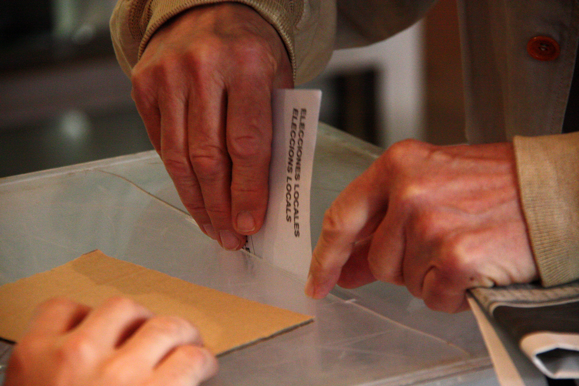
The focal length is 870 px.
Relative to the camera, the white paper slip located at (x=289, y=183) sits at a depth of 504 millimetres.
